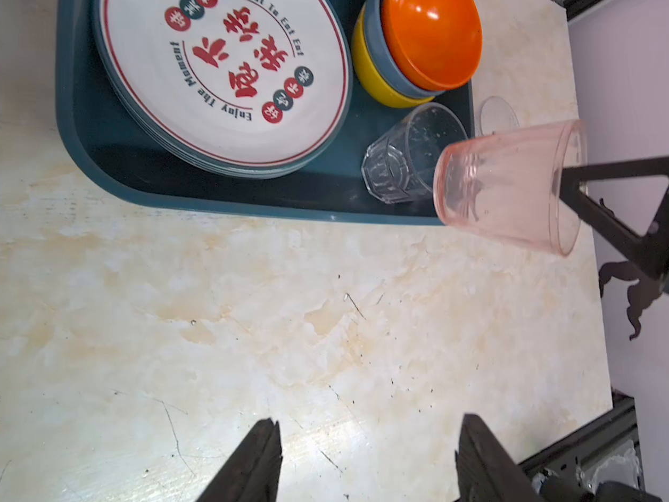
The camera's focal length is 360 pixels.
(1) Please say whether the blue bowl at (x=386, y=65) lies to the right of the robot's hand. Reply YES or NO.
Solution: YES
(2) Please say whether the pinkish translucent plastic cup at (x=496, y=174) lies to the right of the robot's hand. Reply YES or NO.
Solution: YES
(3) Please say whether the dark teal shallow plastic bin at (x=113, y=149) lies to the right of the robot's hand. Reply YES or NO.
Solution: NO
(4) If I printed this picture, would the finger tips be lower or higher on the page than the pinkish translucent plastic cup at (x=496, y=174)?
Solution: The finger tips are lower in the picture.
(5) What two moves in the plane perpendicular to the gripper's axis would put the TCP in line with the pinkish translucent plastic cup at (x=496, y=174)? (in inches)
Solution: Go 3.0 in right and 1.1 in up.
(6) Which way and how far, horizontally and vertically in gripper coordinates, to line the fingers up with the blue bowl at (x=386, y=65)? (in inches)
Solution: Move the gripper 0.9 in right and 2.8 in up.
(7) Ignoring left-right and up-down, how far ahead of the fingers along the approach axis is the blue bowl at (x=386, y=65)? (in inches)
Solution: Around 11.7 in forward.
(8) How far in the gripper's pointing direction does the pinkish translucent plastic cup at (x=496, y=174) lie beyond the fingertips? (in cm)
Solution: 13.1 cm.
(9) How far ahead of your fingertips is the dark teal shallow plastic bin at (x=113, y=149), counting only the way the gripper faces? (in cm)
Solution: 20.9 cm ahead.
